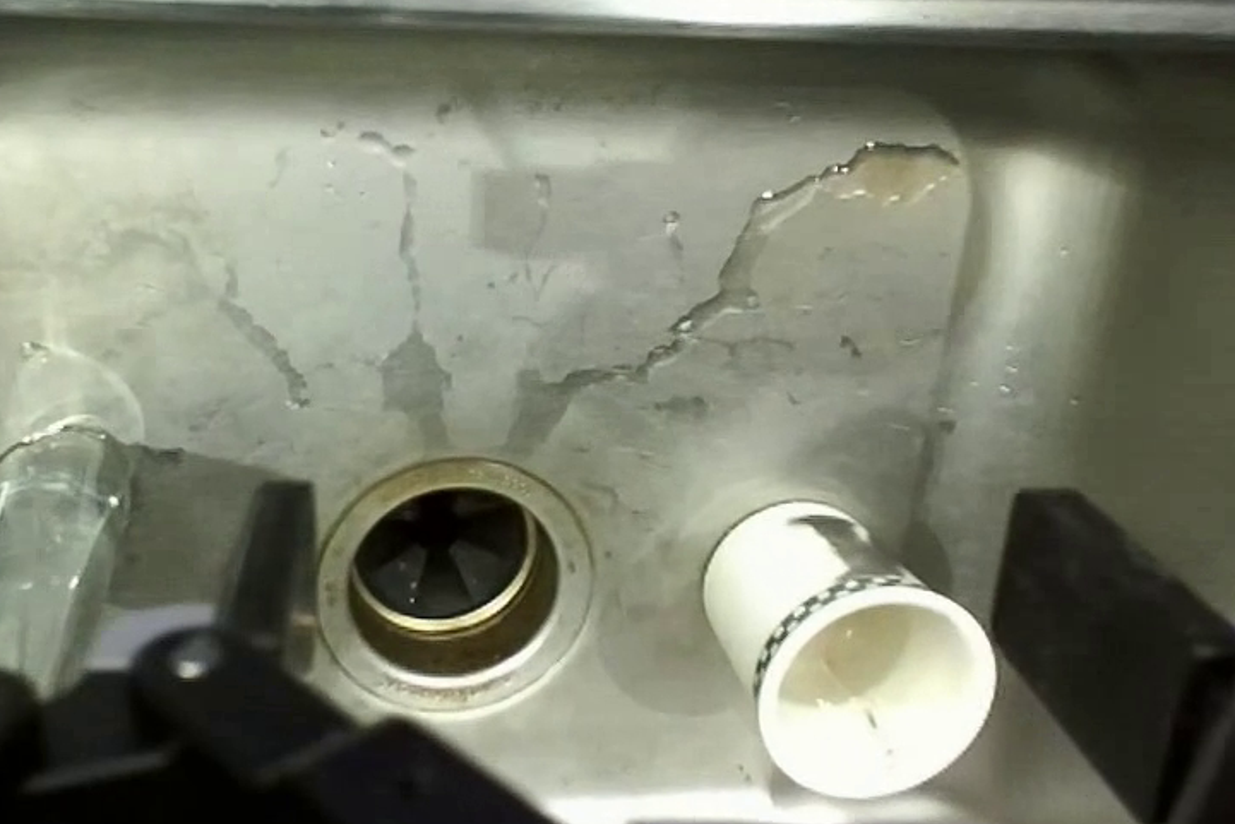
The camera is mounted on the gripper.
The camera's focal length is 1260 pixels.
Jaw opening for the cup seen at [860, 656]? Use cm. Use a full sentence.
Answer: The cup seen at [860, 656] is roughly 7.9 centimetres across.
How far away does the cup seen at [860, 656] sit from the point where this was shot? Use cm. Use a full sentence.
Answer: Measured from the camera, the cup seen at [860, 656] is 47.9 centimetres away.
